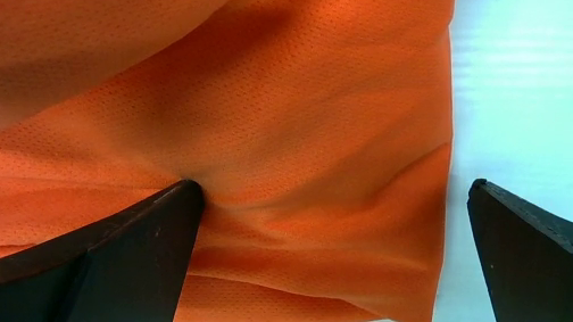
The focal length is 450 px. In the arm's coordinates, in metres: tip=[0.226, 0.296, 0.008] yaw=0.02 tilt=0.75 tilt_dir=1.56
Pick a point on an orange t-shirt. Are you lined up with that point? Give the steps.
Orange t-shirt: at (226, 23)
Spot straight below the gripper: (332, 191)
Offset right in the image: about -0.026 m
Offset up in the image: about 0.052 m
Image right, in the arm's axes = (cos(yaw), sin(yaw)) = (cos(0.02), sin(0.02)) = (1.000, 0.020)
Image up, in the arm's axes = (-sin(yaw), cos(yaw)) = (-0.020, 1.000)
Move = offset right * image right + offset up * image up = -0.026 * (1.000, 0.020) + 0.052 * (-0.020, 1.000) = (-0.027, 0.051) m
New position = tip + move = (0.226, 0.296) + (-0.027, 0.051) = (0.199, 0.347) m
Distance to move = sqrt((-0.027)^2 + 0.051^2) = 0.058 m
Lined up (within 0.02 m)? 0.058 >= 0.02, so no
